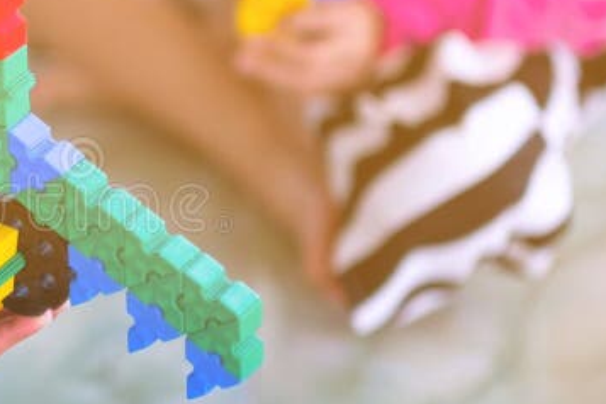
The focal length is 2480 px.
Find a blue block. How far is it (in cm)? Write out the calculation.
Location: (38, 155)
Edges: (24, 117), (48, 182)
Span in the image = √((48 - 24)² + (182 - 117)²) = 69 px
Actual span ≈ 3.2 cm
Distance = focal length × actual span / span in the image = 2480 × 3.2 / 69 = 115.0 cm
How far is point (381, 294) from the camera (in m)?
1.626
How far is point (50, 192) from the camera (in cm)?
116.1
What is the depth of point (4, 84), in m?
1.128
